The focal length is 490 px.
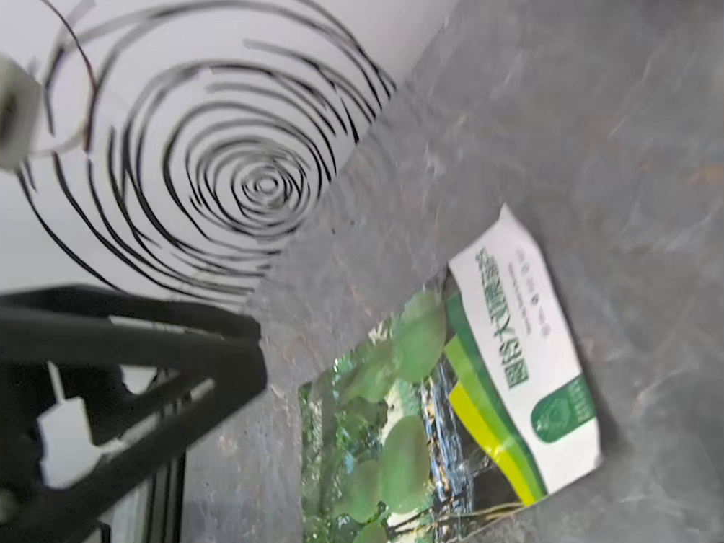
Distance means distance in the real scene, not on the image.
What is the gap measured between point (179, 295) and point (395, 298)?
336 millimetres

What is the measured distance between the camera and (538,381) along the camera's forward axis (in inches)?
6.74

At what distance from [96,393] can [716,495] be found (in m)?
0.24

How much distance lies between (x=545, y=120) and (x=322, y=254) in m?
0.20

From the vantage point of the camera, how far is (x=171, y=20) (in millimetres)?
407

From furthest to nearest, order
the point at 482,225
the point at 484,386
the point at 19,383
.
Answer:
the point at 482,225
the point at 484,386
the point at 19,383

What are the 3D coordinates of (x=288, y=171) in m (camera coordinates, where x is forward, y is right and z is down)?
(0.485, -0.061, -0.086)

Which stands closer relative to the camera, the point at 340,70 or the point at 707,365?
the point at 707,365

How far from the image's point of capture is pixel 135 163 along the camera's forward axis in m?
0.47

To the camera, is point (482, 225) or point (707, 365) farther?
point (482, 225)

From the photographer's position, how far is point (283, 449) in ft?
1.04

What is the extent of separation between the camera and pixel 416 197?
0.30 metres

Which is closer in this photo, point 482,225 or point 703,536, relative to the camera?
point 703,536

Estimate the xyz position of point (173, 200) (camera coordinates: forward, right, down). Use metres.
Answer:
(0.489, -0.159, -0.058)

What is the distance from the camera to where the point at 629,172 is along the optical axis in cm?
17.3

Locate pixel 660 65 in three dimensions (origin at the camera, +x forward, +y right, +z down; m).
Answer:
(0.179, 0.122, -0.080)

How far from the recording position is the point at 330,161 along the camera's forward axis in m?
0.48

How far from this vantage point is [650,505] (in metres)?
0.13

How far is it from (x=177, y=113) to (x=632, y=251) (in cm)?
39.0

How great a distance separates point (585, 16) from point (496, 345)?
162mm

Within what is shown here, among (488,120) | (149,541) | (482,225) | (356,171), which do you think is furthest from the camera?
(149,541)

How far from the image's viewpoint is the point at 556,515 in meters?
0.15

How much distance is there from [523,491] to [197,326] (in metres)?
0.16
